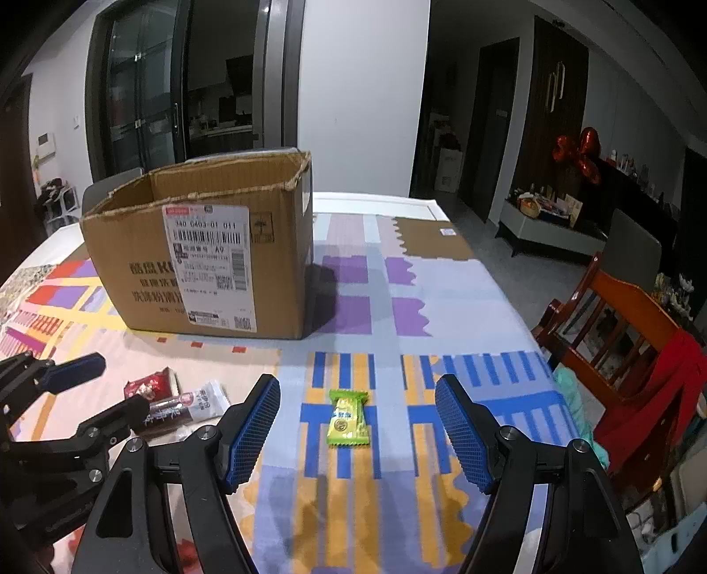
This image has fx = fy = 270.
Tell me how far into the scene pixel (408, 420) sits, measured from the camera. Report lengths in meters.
0.206 meters.
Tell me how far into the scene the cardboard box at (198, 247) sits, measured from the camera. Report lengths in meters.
0.184 meters.
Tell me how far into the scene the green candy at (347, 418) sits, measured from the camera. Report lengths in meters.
0.193 meters.
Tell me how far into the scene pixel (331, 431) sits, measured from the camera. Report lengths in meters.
0.188 meters.
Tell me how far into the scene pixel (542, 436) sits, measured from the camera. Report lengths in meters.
0.186 meters.
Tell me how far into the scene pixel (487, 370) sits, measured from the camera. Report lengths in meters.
0.247 meters.
